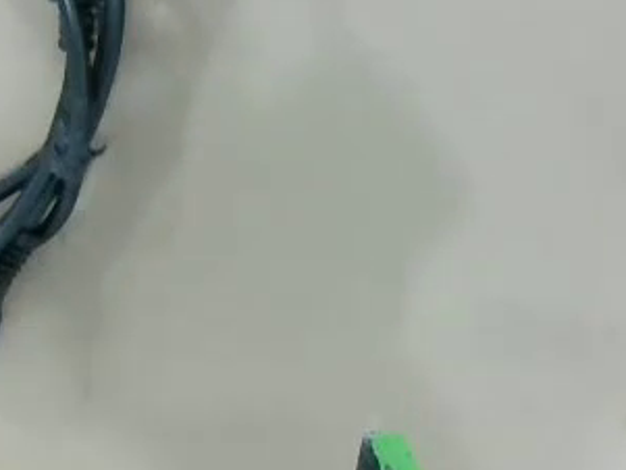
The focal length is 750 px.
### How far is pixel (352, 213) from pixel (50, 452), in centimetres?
Roughly 14.4 cm

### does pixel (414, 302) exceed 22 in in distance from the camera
No

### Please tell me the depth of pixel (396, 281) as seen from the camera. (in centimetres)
Roughly 26.3 cm

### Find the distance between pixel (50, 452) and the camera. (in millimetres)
Roughly 267 mm

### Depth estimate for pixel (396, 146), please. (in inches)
Roughly 10.0 in

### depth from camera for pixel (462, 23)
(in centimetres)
Roughly 24.6 cm

